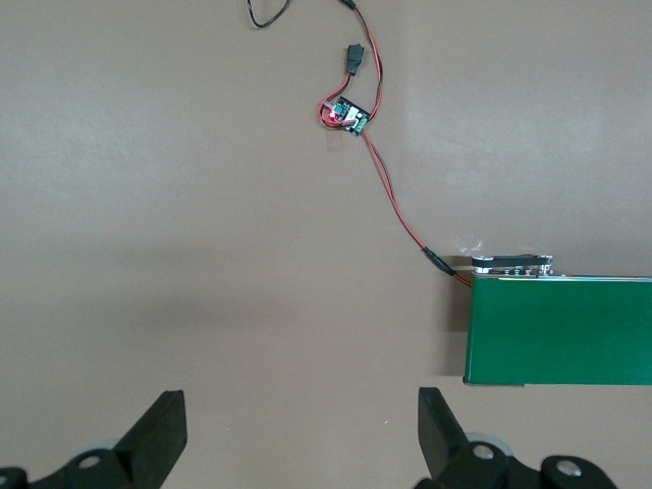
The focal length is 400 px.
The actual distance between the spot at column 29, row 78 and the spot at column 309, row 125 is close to 38 cm.
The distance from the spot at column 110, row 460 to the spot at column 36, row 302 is 61 cm.
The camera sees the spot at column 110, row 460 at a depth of 10 cm.
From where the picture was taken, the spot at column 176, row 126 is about 55 cm away.
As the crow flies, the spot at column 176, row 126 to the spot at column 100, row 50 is 14 cm.
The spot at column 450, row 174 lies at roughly 56 cm from the camera.
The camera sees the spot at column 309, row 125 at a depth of 55 cm.
